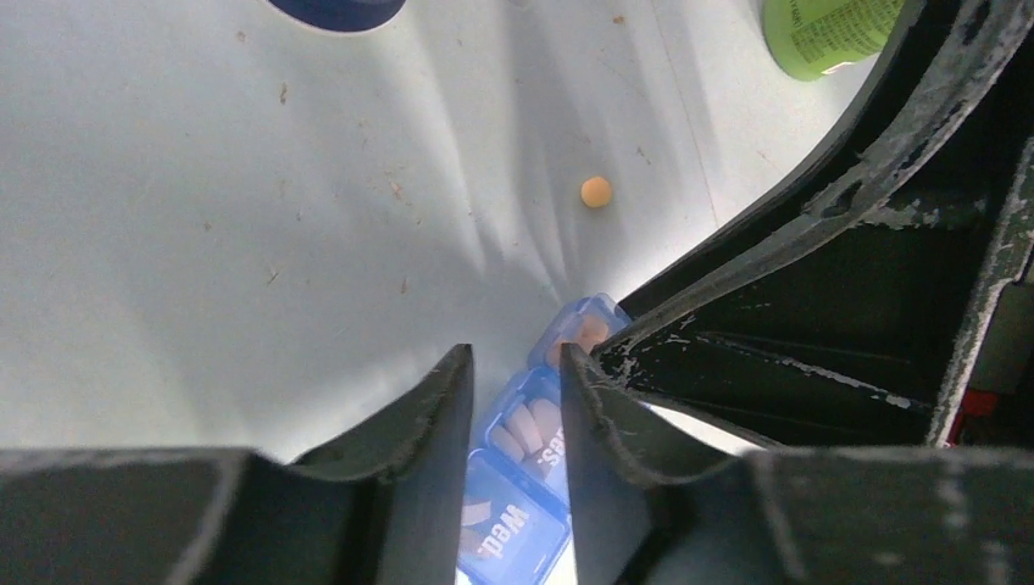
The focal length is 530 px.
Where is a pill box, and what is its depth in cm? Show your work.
Pixel: (590, 319)
Endpoints: (528, 364), (614, 302)
Apparent span = √((614 - 528)² + (364 - 302)²) = 106 px
Physical span ≈ 3.5 cm
Distance from the camera = focal length · physical span / apparent span = 530 · 3.5 / 106 = 17.5 cm
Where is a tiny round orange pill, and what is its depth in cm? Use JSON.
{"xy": [598, 191], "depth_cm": 18.6}
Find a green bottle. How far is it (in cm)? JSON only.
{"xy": [823, 33], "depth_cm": 22.4}
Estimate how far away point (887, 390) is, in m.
0.11
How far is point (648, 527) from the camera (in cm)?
5.0
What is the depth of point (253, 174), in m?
0.14
